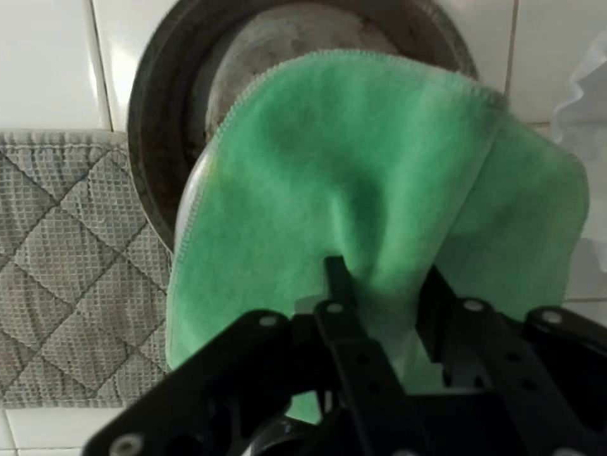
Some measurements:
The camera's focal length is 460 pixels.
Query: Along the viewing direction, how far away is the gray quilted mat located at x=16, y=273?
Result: 28.0 centimeters.
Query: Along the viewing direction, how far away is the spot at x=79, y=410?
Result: 32.6 centimeters.
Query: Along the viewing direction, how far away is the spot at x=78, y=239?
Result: 27.4 centimeters.
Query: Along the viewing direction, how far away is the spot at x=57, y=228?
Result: 27.2 centimeters.
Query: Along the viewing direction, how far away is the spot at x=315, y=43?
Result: 24.5 centimeters.
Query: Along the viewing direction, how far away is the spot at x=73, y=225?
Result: 27.2 centimeters.
